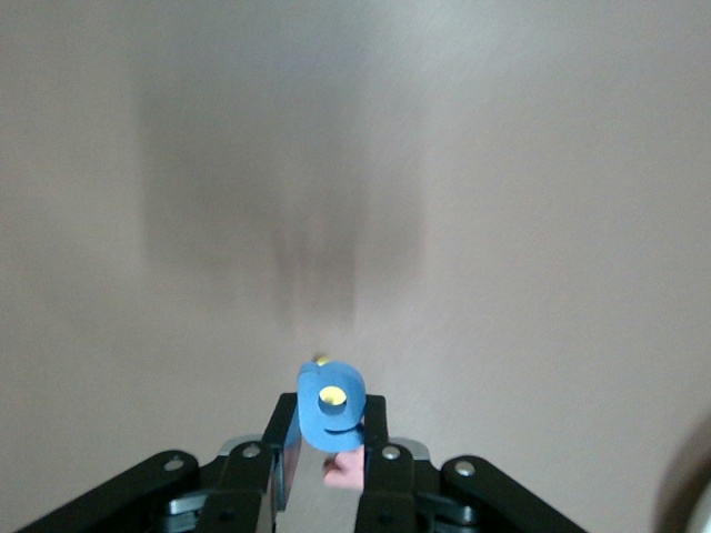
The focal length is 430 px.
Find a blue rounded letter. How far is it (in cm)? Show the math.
Location: (332, 420)
Edges: (331, 361), (331, 452)
Size in the image = 452 - 361 = 91 px
Actual size ≈ 3.3 cm
Depth = focal length · actual size / size in the image = 430 · 3.3 / 91 = 15.6 cm
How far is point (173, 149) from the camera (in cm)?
21.3
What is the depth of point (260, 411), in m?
0.231
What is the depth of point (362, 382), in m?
0.152
